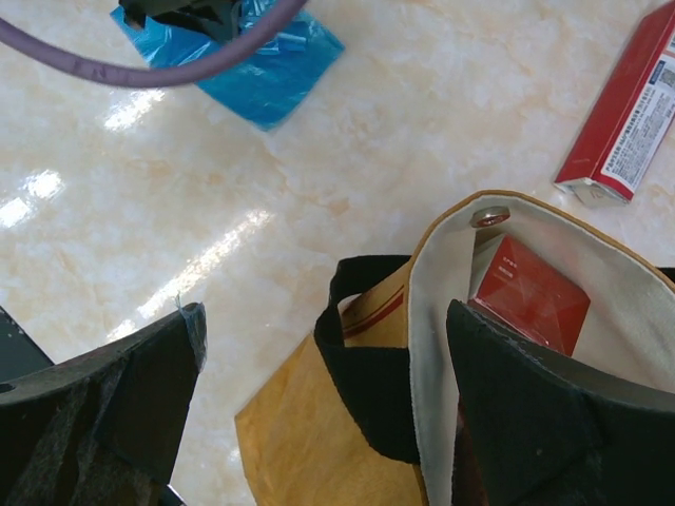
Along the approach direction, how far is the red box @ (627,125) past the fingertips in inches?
approximately 8.8 in
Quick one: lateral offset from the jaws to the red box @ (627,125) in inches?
9.8 in right
